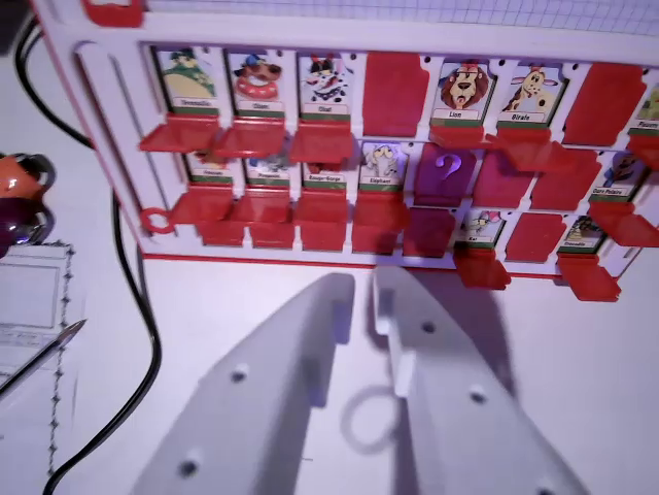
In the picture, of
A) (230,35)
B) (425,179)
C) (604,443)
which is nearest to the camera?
(230,35)

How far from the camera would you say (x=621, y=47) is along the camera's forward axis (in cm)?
14.4

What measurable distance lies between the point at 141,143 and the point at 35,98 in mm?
172

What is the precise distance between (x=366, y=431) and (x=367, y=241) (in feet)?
0.408

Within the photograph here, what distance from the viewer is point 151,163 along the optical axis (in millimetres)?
188

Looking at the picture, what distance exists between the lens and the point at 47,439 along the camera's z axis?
23.1cm

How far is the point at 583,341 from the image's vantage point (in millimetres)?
237

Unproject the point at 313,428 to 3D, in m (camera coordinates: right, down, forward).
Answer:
(-0.011, 0.126, 0.232)

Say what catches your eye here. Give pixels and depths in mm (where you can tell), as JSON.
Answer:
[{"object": "white table", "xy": [237, 299], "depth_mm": 239}, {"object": "purple question-mark card", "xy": [445, 169], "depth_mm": 185}, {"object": "red-framed game board", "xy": [103, 125], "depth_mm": 174}, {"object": "elephant card", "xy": [381, 164], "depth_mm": 190}, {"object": "black cable", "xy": [145, 311]}]

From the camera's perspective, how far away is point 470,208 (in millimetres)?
202

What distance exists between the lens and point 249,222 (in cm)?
19.4

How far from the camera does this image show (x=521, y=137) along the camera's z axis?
6.65 inches

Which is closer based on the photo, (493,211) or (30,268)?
(493,211)

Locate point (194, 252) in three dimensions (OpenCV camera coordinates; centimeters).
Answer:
(-8.8, 1.2, 23.1)

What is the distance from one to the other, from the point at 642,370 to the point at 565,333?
0.057 m

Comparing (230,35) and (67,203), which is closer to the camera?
(230,35)

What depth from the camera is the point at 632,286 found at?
0.788 feet

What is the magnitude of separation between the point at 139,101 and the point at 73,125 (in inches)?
4.80
